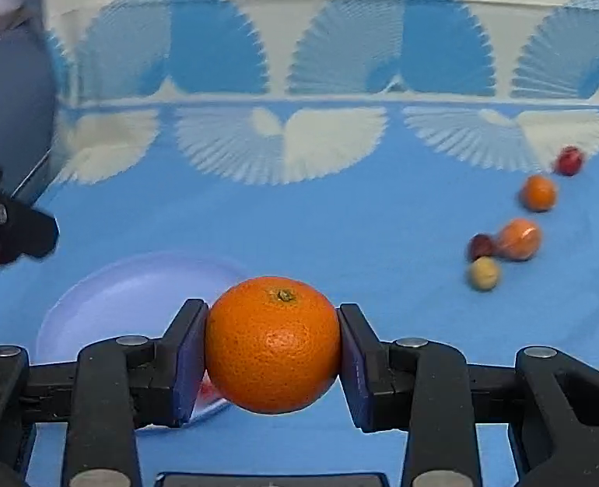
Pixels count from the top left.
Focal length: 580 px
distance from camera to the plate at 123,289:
52 centimetres
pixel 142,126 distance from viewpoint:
76 centimetres
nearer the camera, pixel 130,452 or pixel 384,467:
pixel 130,452
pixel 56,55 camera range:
73 centimetres
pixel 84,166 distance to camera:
73 centimetres
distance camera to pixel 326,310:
13 centimetres
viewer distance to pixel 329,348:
13 centimetres
